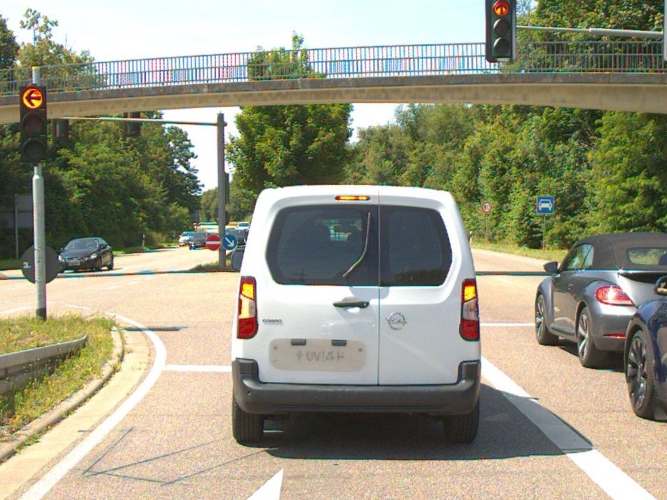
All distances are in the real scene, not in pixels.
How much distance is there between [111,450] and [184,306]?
15.3 meters

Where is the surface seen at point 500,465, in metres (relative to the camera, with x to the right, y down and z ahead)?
(1.09, 1.34, 7.39)

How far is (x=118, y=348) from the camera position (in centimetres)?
1411

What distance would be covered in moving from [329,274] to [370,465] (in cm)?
124

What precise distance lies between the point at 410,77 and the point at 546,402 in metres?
28.1

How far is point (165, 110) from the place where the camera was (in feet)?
138

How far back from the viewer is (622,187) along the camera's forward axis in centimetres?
4802

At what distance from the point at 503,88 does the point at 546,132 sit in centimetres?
2318

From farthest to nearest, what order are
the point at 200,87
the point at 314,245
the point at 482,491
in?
1. the point at 200,87
2. the point at 314,245
3. the point at 482,491

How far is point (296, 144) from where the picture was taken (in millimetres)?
49124

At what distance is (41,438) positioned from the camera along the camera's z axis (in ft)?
27.3

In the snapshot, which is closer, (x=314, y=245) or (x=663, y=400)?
(x=314, y=245)

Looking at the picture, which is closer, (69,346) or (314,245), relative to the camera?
(314,245)

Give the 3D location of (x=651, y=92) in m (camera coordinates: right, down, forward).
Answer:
(10.21, -4.80, 36.05)

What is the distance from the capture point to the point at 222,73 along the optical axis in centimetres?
3929

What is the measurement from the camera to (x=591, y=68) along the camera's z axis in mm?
40864

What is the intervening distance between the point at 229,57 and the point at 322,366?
106 feet

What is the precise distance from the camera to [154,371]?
1214 centimetres

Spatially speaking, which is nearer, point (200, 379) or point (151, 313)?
point (200, 379)

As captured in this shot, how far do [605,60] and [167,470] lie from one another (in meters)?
35.3

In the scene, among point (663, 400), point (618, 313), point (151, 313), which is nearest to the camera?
point (663, 400)

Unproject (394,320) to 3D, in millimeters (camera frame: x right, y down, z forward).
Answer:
(414, 457, 7646)

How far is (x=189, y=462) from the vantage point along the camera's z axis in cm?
747
